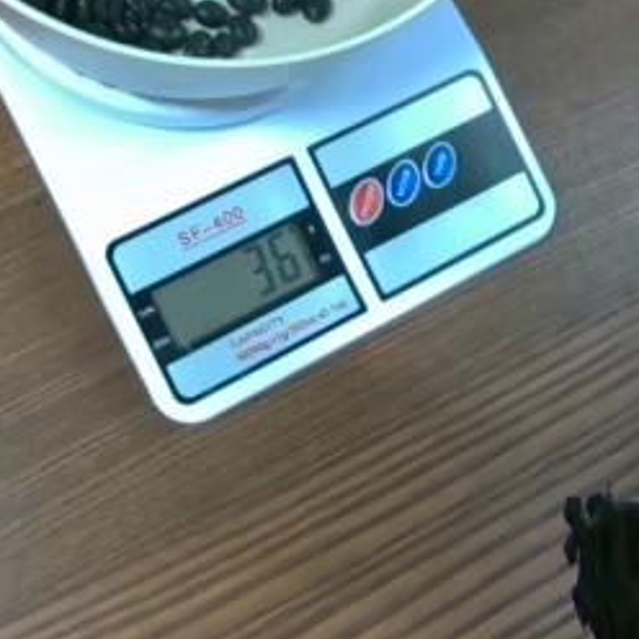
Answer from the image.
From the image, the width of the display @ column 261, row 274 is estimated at 20 mm.
